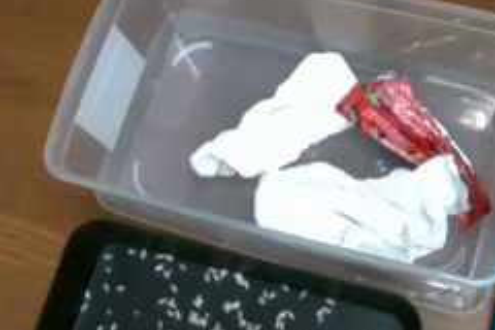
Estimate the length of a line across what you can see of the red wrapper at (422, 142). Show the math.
Real size ~ 13.4 cm
Edges: (359, 83), (490, 206)
Size in pixels = sqrt((490 - 359)**2 + (206 - 83)**2) = 180 px
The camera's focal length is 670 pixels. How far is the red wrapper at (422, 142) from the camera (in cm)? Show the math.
Depth = focal length * real size / size in pixels = 670 * 13.4 / 180 = 49.9 cm
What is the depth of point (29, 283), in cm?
53.3
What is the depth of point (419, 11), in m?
0.469
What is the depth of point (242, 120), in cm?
55.3
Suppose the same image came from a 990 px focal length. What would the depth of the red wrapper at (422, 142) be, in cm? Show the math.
Depth = focal length * real size / size in pixels = 990 * 13.4 / 180 = 73.7 cm
